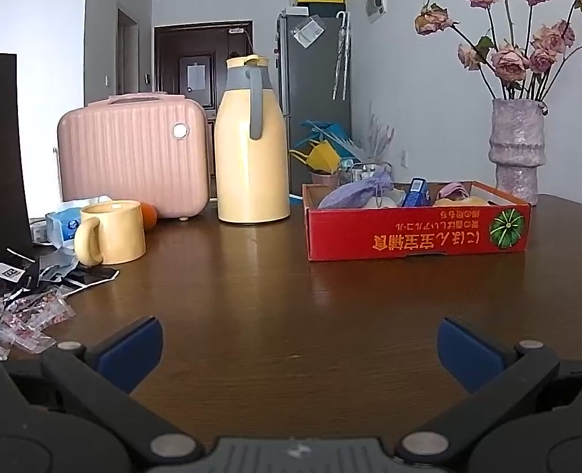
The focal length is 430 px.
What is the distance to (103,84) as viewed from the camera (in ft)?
10.072

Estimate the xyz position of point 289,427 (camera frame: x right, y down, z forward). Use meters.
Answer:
(-0.001, 0.123, 0.259)

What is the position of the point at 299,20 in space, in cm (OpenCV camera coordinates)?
(5.6, -169.0, 309.7)

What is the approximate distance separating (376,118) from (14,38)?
8.782 feet

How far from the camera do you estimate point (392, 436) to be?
9.57 inches

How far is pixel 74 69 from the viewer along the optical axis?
2573 millimetres

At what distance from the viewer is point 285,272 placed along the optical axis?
54.2cm

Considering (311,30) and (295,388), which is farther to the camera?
(311,30)

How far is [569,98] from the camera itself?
88.8 cm

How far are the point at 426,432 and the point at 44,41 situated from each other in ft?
10.873

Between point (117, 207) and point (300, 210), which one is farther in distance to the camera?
point (300, 210)

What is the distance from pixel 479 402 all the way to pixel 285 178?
752mm

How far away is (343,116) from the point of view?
131.60 inches

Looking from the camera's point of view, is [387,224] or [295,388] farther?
[387,224]

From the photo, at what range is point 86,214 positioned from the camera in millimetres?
558

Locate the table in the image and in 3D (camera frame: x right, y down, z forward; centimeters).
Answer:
(304, 300), at (1.4, 6.8, 45.5)

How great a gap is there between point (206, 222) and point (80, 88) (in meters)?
2.438

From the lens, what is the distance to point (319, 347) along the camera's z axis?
0.359m
